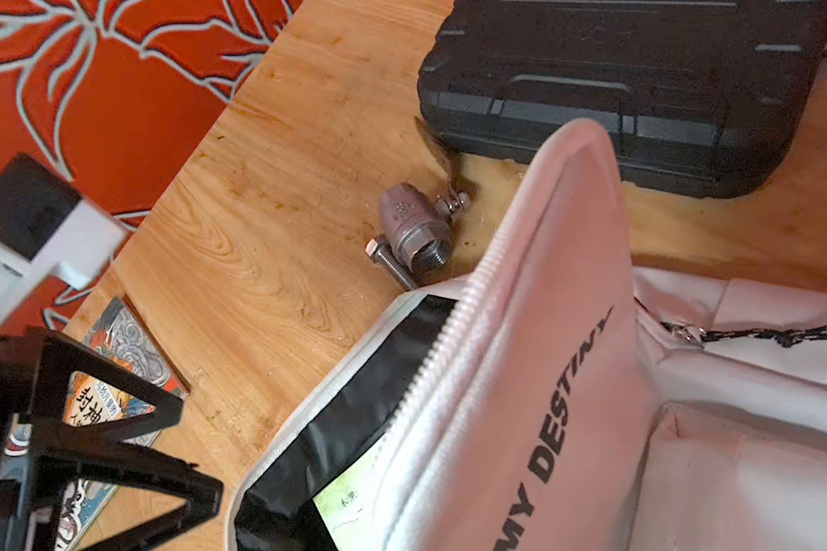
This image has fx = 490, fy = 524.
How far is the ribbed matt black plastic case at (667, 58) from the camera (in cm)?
31.9
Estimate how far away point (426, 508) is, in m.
0.08
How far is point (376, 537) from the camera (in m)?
0.08
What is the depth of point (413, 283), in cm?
39.6
